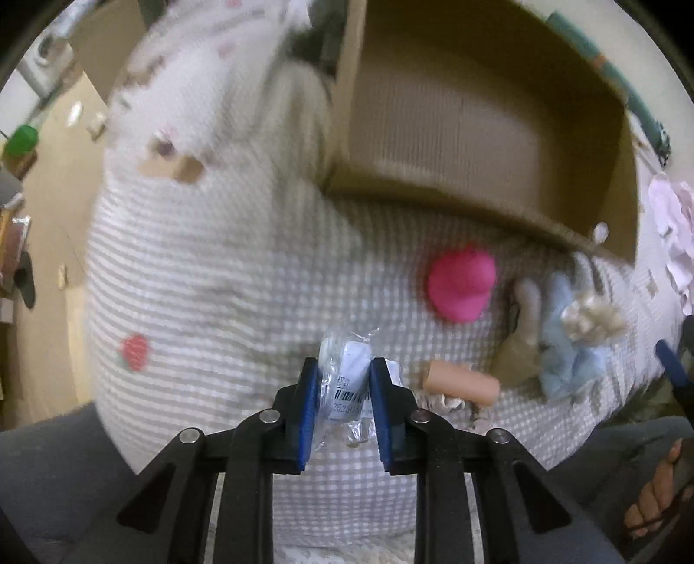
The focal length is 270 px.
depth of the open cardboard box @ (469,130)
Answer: Approximately 7.2 inches.
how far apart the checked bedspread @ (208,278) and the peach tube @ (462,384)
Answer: Approximately 6.6 inches.
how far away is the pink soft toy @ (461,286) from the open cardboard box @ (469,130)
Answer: Approximately 5.8 inches.
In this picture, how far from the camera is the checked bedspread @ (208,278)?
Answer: Approximately 5.7 inches.
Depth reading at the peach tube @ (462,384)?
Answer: Approximately 5.7 inches.
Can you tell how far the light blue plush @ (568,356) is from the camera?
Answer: Approximately 5.3 inches.
